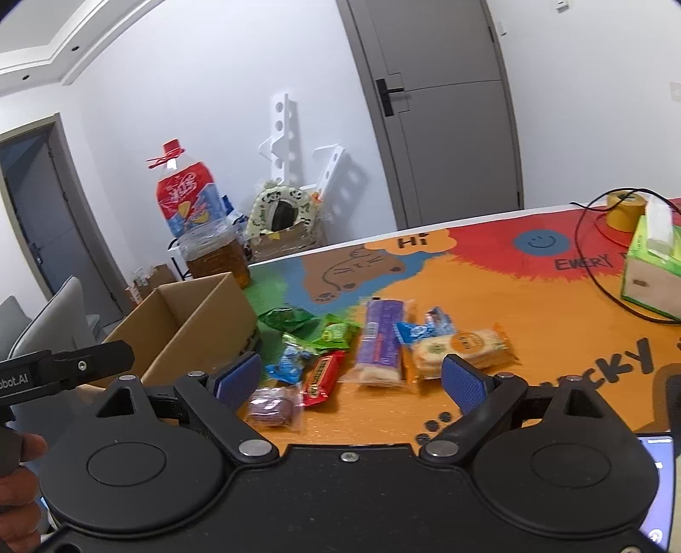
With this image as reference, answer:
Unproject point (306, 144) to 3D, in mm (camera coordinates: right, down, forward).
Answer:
(-260, -820, 1779)

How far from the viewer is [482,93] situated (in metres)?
1.493

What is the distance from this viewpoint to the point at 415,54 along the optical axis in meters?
1.432

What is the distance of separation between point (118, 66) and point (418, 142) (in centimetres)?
231.0

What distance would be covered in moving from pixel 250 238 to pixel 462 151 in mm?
1342

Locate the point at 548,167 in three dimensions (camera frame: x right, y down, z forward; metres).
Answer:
(0.994, -0.567, 1.289)

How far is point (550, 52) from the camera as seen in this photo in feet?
2.815

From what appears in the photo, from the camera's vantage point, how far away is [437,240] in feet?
1.679

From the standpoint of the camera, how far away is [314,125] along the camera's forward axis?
67.57 inches

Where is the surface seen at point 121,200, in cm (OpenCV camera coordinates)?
(-189.6, -67.3, 208.7)

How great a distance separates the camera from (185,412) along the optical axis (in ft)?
0.254

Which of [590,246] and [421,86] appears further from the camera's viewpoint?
[421,86]

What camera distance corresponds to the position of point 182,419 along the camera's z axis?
79mm

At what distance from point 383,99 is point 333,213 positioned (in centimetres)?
78.3

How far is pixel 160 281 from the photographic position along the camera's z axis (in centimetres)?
228.4

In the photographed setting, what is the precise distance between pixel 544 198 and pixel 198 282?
1.704 m

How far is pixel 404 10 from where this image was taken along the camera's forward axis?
4.221 ft

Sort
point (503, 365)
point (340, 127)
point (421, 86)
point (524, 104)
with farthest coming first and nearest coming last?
point (340, 127)
point (421, 86)
point (524, 104)
point (503, 365)

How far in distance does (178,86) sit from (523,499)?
2.373 m

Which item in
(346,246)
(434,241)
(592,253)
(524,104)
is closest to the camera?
(592,253)

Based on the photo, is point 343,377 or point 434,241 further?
point 434,241

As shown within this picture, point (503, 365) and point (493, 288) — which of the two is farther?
point (493, 288)

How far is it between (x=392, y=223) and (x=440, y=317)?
1.754 meters
